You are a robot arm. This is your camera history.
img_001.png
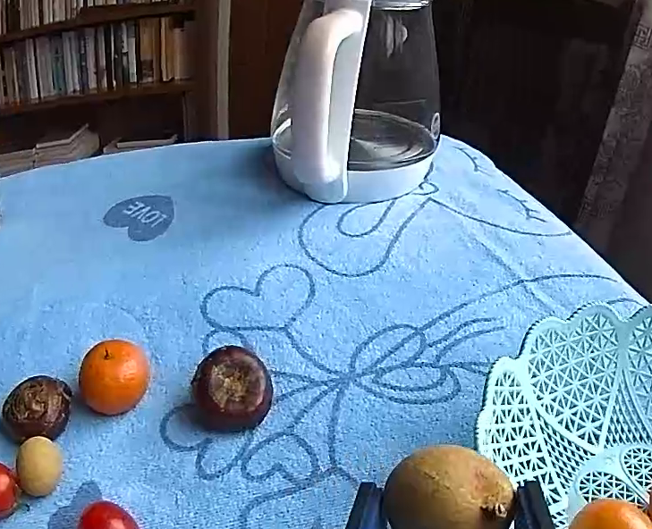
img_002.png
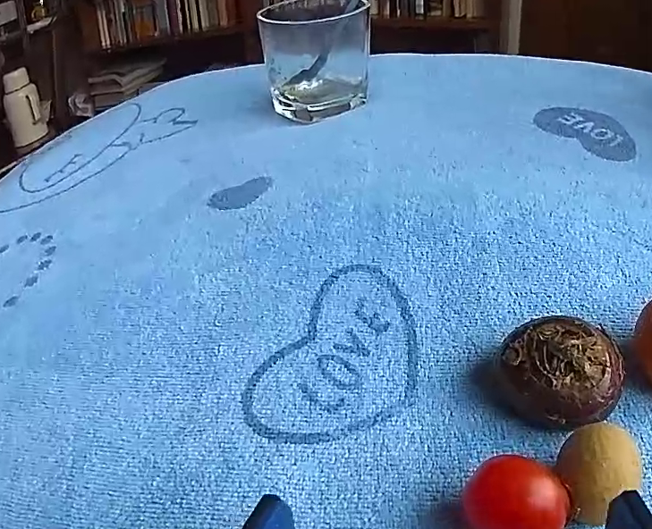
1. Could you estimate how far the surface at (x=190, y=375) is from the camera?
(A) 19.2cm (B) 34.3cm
(A) 19.2cm
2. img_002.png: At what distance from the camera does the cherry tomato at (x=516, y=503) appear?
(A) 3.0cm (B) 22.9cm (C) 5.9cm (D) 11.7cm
(D) 11.7cm
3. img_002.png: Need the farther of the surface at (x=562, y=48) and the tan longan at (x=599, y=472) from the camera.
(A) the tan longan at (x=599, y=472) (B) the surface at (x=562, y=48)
(B) the surface at (x=562, y=48)
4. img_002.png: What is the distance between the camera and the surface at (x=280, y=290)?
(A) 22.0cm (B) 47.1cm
(A) 22.0cm
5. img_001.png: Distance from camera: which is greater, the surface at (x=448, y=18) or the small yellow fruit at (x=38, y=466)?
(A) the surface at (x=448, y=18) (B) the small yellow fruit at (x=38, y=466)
(A) the surface at (x=448, y=18)
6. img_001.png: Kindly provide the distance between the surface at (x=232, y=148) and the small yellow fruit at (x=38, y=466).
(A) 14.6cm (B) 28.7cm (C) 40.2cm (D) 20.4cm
(C) 40.2cm
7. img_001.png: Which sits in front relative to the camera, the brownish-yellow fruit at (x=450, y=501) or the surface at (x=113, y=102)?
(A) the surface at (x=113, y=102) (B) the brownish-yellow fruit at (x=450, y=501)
(B) the brownish-yellow fruit at (x=450, y=501)
